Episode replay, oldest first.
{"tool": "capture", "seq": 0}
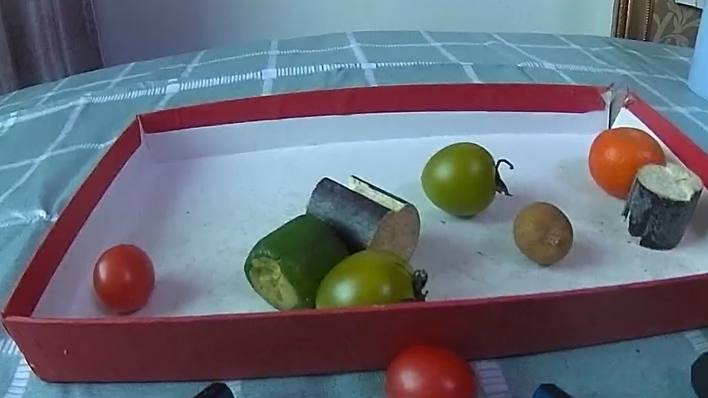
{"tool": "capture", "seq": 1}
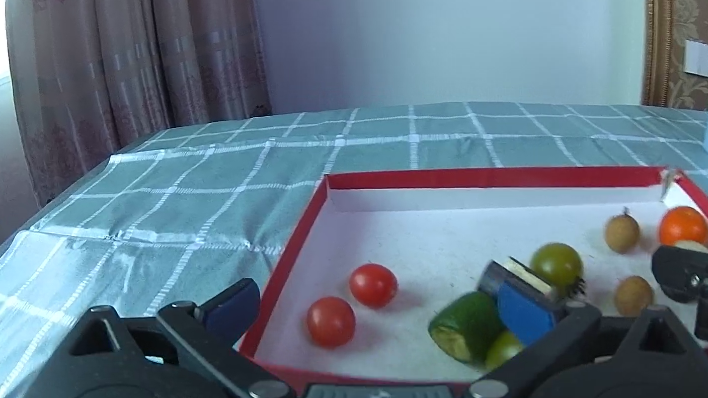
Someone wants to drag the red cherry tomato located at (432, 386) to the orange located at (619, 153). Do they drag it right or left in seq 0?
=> right
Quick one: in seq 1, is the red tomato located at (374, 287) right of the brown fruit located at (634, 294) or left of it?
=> left
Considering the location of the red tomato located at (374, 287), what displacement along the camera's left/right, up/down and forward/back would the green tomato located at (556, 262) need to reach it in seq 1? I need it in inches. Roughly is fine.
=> left by 4, down by 1, forward by 1
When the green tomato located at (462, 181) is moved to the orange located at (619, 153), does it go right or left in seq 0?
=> right
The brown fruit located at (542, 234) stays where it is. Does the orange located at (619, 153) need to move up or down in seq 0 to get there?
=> down
